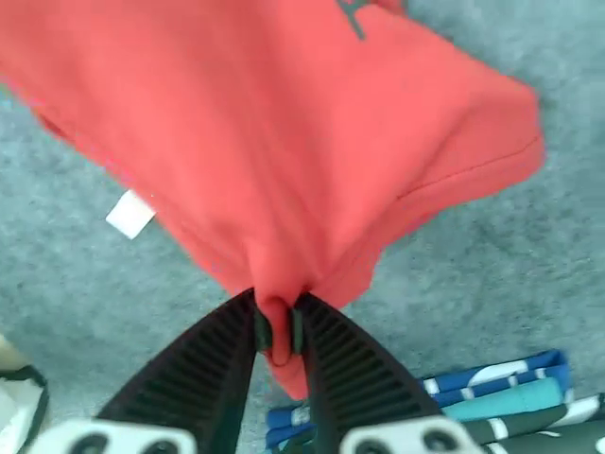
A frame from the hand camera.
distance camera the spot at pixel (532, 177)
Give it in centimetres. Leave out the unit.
18.5
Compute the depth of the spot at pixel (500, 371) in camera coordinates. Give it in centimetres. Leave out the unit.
22.4
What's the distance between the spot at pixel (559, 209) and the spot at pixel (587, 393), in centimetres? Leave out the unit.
12.0
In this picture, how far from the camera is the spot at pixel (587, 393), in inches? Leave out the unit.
9.4
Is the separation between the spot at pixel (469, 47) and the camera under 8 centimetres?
No.
